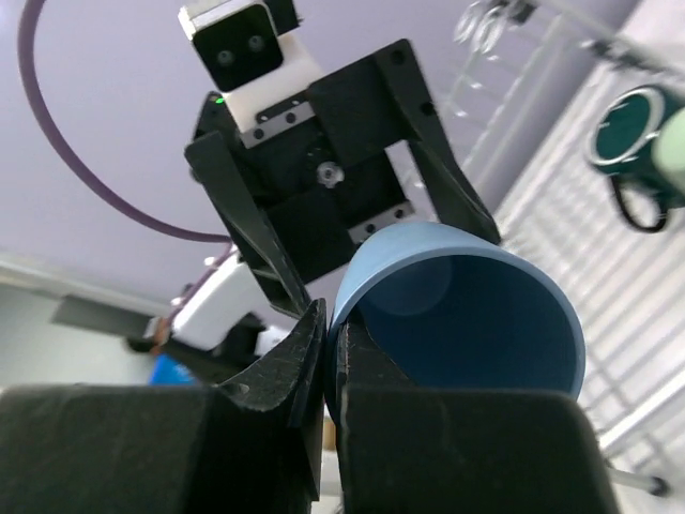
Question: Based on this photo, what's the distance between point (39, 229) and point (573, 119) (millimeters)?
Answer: 914 millimeters

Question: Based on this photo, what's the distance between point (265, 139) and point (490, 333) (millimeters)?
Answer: 155 millimeters

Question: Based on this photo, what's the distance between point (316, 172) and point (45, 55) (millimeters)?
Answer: 587 millimeters

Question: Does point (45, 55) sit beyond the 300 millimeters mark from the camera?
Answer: yes

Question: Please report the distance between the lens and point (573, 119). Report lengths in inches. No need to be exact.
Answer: 25 inches

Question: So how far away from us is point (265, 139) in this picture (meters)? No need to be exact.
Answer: 0.23 meters

